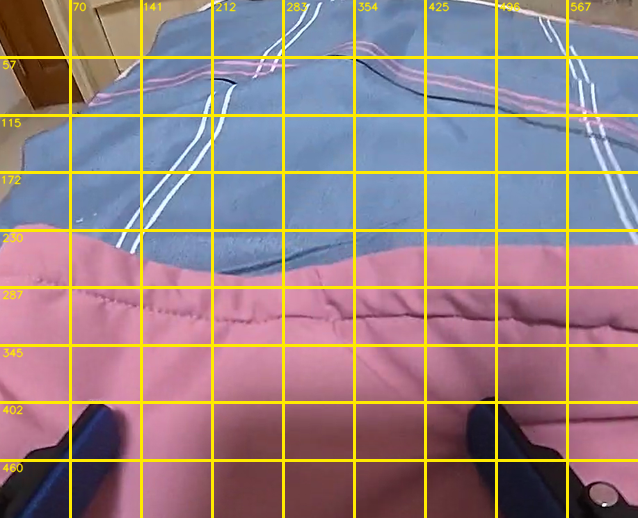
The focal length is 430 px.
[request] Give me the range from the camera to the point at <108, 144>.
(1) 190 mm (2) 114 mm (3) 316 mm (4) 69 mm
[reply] 3
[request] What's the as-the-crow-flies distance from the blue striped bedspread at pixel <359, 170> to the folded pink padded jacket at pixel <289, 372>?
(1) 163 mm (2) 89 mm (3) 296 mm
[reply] 1
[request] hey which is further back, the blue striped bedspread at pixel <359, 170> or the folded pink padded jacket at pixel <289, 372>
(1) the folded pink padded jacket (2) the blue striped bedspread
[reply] 2
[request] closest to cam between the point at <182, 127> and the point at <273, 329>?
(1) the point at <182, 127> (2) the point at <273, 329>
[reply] 2
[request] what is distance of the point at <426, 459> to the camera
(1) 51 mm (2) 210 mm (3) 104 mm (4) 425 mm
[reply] 3
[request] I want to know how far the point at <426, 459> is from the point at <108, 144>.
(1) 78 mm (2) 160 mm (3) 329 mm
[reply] 3
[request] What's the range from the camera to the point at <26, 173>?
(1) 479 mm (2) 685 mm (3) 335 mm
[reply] 3
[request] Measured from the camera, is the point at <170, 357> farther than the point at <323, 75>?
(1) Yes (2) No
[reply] 2
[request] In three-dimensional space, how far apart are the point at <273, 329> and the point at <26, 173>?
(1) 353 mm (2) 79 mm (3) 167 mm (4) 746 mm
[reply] 1
